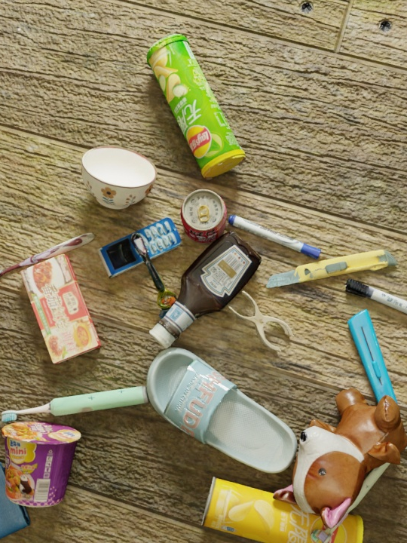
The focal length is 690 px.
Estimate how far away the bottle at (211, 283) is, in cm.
101.7
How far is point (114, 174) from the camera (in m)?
1.009
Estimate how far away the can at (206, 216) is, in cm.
101.6
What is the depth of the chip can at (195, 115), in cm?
105.0
